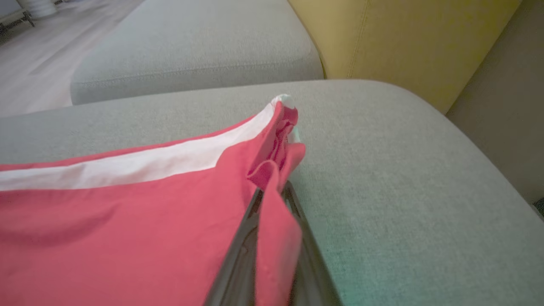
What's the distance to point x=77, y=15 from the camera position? 78.7 in.
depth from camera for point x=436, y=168 7.5 in.
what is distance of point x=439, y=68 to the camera 15.7 in.
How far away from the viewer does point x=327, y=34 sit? 17.5 in.
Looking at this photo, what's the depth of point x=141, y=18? 21.4 in.
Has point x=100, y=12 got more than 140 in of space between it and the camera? Nope.
